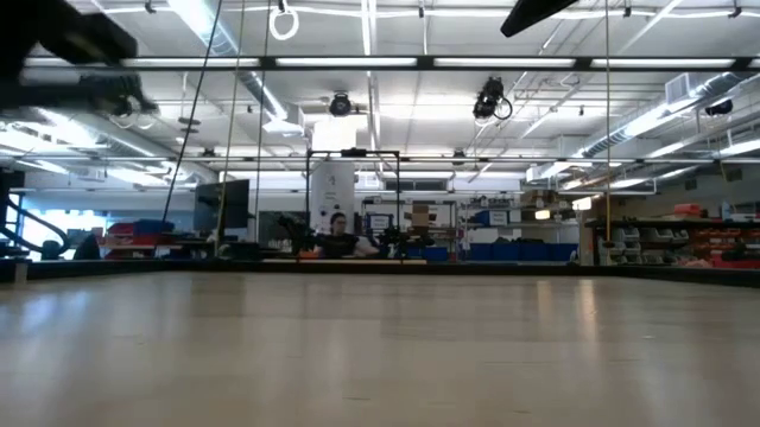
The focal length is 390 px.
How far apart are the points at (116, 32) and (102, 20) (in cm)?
1.1
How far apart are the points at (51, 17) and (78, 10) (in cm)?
5.1
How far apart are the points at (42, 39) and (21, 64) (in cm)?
2.2
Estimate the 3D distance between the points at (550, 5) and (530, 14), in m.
0.01
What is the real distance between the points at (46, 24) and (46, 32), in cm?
0.5
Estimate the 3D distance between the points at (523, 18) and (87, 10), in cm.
31.9
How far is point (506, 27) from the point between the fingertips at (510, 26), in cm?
1.9
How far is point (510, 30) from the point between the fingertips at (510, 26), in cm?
1.9
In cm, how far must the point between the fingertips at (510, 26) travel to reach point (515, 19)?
2.3
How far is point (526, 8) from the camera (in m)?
0.29
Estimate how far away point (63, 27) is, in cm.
24.5
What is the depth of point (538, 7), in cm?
29.0
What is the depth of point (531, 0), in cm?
28.9
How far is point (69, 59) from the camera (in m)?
0.31
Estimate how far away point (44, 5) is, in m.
0.23
